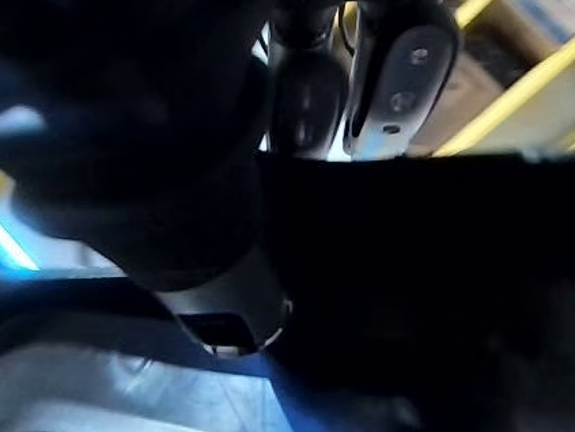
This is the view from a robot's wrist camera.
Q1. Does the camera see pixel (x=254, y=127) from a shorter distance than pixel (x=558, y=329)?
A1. yes

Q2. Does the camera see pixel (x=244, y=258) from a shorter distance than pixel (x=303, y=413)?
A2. yes

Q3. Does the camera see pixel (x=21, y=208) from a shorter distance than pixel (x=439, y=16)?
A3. yes

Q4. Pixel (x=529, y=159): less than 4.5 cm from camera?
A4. no

